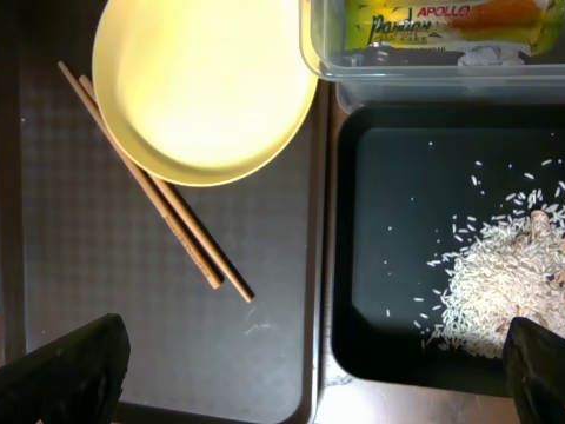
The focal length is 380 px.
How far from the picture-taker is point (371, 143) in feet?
0.928

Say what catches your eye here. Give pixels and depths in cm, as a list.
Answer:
- wrapper (450, 24): 24.3 cm
- black tray (410, 236): 28.0 cm

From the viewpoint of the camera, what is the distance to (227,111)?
311 mm

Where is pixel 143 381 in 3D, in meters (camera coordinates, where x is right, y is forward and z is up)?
(-0.124, 0.352, -0.152)

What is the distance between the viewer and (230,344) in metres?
0.326

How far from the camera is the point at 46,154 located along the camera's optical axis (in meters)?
0.360

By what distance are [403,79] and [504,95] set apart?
0.305 ft

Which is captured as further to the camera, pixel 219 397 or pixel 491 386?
pixel 219 397

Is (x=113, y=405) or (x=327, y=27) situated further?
(x=327, y=27)

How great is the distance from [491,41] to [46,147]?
0.371 meters

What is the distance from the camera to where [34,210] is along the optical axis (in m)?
0.367

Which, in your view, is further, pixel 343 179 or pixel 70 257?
pixel 70 257

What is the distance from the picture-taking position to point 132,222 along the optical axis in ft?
1.123

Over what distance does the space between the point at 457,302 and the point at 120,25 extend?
33.9cm

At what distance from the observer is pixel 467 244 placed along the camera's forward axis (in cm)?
26.9

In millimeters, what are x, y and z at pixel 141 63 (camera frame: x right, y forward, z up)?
(-116, 324, 123)

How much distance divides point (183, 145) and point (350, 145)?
139 millimetres

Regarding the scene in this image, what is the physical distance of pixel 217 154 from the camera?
0.316m
